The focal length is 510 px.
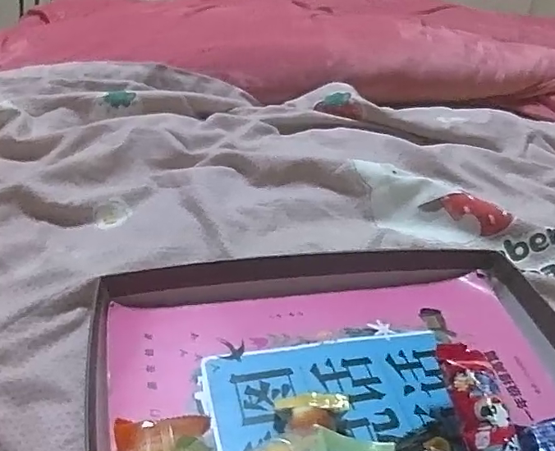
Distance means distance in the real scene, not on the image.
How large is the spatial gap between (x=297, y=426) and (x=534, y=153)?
0.524 meters

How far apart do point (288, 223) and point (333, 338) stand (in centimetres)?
14.1

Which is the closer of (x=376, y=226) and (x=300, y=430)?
(x=300, y=430)

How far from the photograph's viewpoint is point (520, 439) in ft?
0.783

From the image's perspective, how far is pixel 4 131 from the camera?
48.6 cm

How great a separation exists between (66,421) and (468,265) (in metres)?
0.308

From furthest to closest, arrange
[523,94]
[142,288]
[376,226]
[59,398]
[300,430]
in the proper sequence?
1. [523,94]
2. [376,226]
3. [142,288]
4. [59,398]
5. [300,430]

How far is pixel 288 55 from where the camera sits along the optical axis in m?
0.700

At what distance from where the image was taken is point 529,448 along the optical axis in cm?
23.0

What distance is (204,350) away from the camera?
0.992 ft

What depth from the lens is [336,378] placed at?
28.9cm

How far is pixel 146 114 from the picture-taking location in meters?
0.559

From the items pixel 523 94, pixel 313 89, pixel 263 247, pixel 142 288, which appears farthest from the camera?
pixel 523 94

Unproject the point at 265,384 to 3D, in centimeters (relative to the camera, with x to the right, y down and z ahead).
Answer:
(-0.8, 9.1, 28.3)

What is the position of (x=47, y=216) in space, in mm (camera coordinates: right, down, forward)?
(-196, -19, 405)

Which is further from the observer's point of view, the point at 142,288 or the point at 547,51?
the point at 547,51

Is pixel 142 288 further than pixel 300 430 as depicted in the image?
Yes

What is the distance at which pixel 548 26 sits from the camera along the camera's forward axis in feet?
4.193

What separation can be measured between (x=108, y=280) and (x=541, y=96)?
0.903 m

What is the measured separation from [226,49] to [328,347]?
506mm

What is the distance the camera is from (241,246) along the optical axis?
39.9cm

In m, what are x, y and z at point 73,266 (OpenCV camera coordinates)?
(-0.148, 0.021, 0.348)

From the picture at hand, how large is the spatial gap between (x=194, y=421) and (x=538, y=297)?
25.8cm
